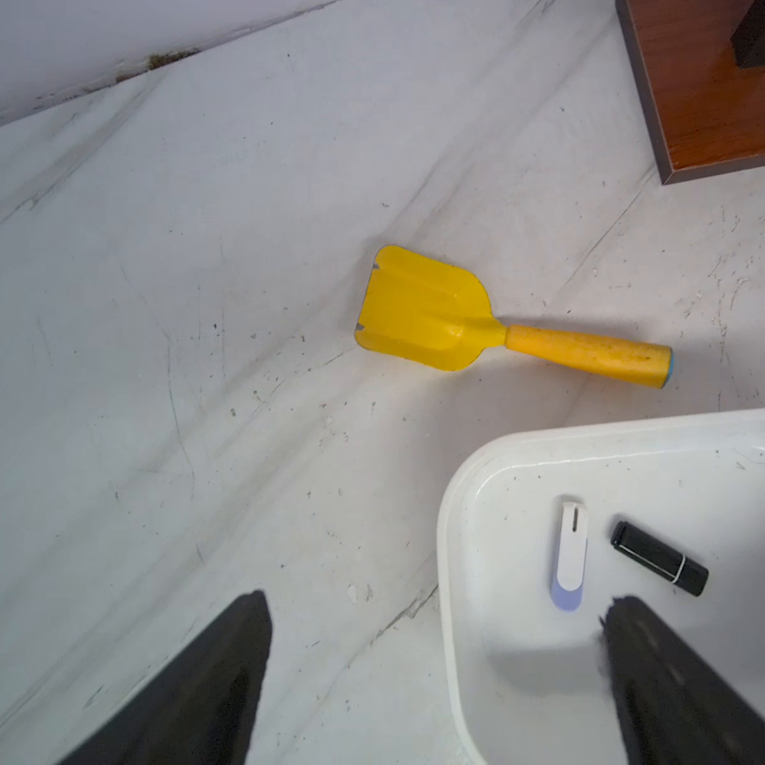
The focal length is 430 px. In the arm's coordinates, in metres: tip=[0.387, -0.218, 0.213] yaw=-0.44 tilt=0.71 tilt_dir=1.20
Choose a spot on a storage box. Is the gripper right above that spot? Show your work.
Storage box: at (445, 569)
Spot straight below the gripper: (464, 533)
Offset right in the picture ≈ -0.008 m
Offset up in the picture ≈ -0.011 m
Picture right, in the arm's axes = (cos(yaw), sin(yaw)) = (cos(-0.44), sin(-0.44)) = (0.905, -0.426)
Picture up, in the arm's axes = (-sin(yaw), cos(yaw)) = (0.426, 0.905)
Move = offset right · picture right + offset up · picture up = -0.008 · (0.905, -0.426) + (-0.011) · (0.426, 0.905) = (-0.012, -0.007) m
Target = tip + move = (0.387, -0.218) + (-0.012, -0.007) = (0.375, -0.225) m
Length of the move = √((-0.012)² + (-0.007)²) = 0.014 m
Lined up (within 0.02 m)? 0.014 < 0.02, so yes
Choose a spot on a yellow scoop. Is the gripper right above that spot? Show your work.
Yellow scoop: at (437, 318)
Spot straight below the gripper: (464, 533)
Offset right in the picture ≈ -0.014 m
Offset up in the picture ≈ 0.131 m
Picture right, in the arm's axes = (cos(yaw), sin(yaw)) = (cos(-0.44), sin(-0.44)) = (0.905, -0.426)
Picture up, in the arm's axes = (-sin(yaw), cos(yaw)) = (0.426, 0.905)
Move = offset right · picture right + offset up · picture up = -0.014 · (0.905, -0.426) + 0.131 · (0.426, 0.905) = (0.043, 0.125) m
Target = tip + move = (0.387, -0.218) + (0.043, 0.125) = (0.430, -0.093) m
Length of the move = √(0.043² + 0.125²) = 0.132 m
Lined up (within 0.02 m)? 0.132 ≥ 0.02, so no
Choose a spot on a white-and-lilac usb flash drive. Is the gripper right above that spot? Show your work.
White-and-lilac usb flash drive: at (570, 552)
Spot straight below the gripper: (464, 533)
Offset right in the picture ≈ 0.066 m
Offset up in the picture ≈ -0.010 m
Picture right, in the arm's axes = (cos(yaw), sin(yaw)) = (cos(-0.44), sin(-0.44)) = (0.905, -0.426)
Picture up, in the arm's axes = (-sin(yaw), cos(yaw)) = (0.426, 0.905)
Move = offset right · picture right + offset up · picture up = 0.066 · (0.905, -0.426) + (-0.010) · (0.426, 0.905) = (0.055, -0.037) m
Target = tip + move = (0.387, -0.218) + (0.055, -0.037) = (0.442, -0.255) m
Length of the move = √(0.055² + (-0.037)²) = 0.066 m
Lined up (within 0.02 m)? 0.066 ≥ 0.02, so no
